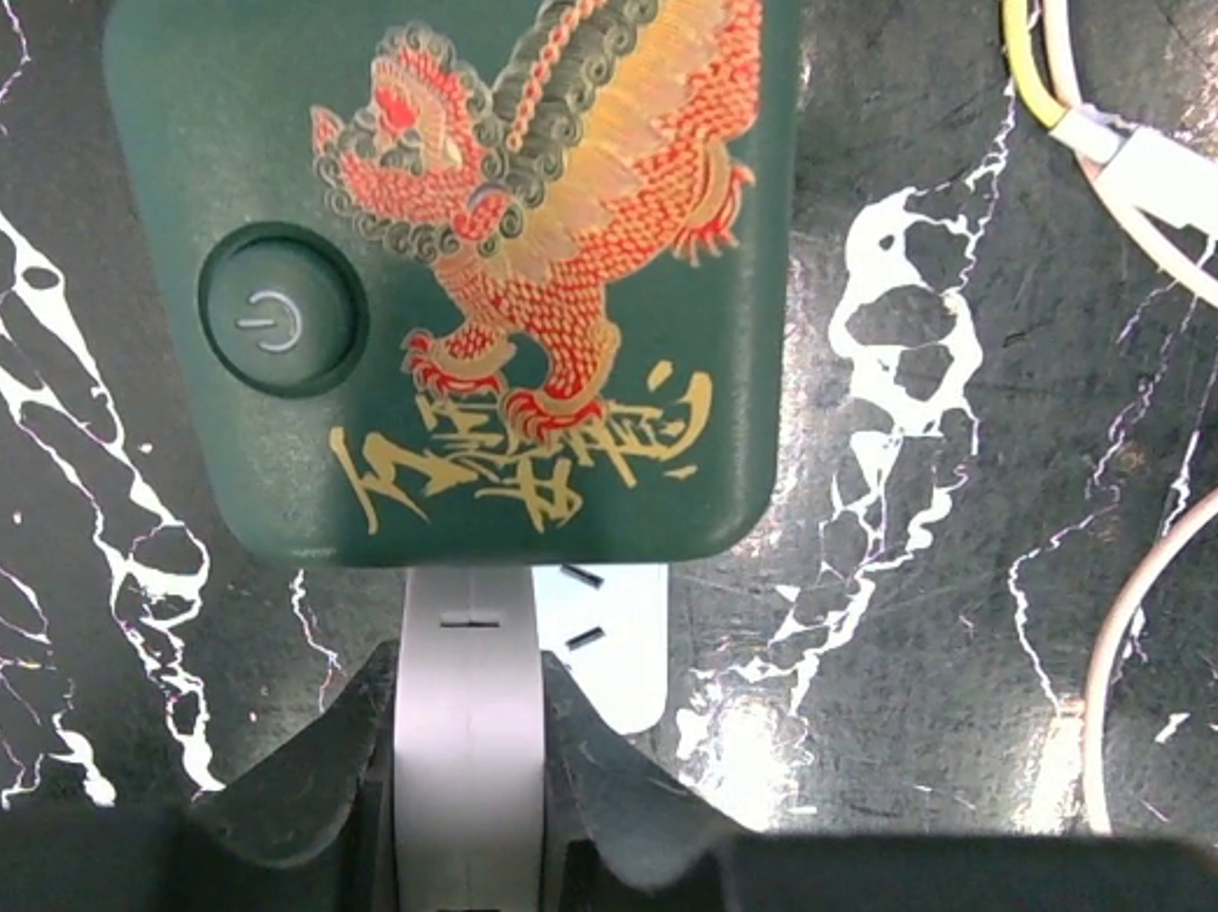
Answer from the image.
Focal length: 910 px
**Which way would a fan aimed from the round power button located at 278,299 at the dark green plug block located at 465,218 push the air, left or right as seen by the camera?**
Right

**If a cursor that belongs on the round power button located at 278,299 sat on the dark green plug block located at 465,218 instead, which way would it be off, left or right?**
Right

